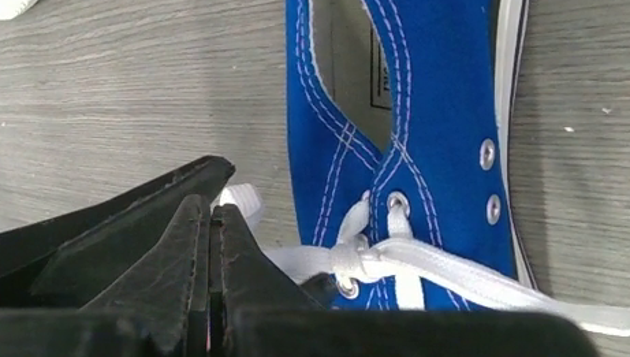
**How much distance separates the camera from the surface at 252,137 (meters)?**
0.274 m

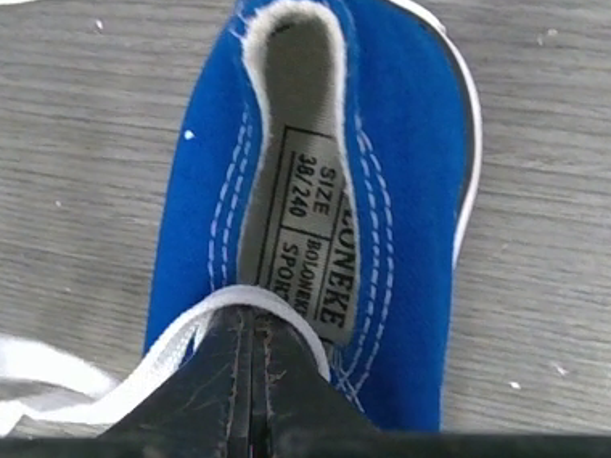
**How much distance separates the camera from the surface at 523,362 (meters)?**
0.179 m

